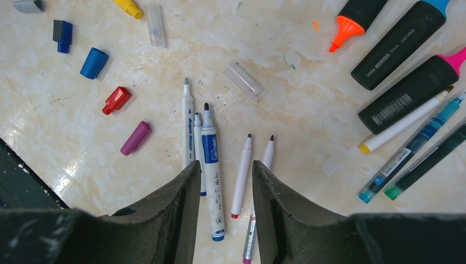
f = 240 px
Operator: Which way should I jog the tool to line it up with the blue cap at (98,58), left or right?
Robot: left
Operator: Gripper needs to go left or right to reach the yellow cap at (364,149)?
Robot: right
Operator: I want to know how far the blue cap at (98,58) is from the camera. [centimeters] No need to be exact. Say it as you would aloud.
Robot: twenty-five centimetres
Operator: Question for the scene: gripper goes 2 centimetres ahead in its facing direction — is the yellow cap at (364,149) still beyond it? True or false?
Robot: true
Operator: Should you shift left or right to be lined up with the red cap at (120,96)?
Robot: left
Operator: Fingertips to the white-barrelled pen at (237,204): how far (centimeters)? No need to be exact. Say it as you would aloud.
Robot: ten centimetres
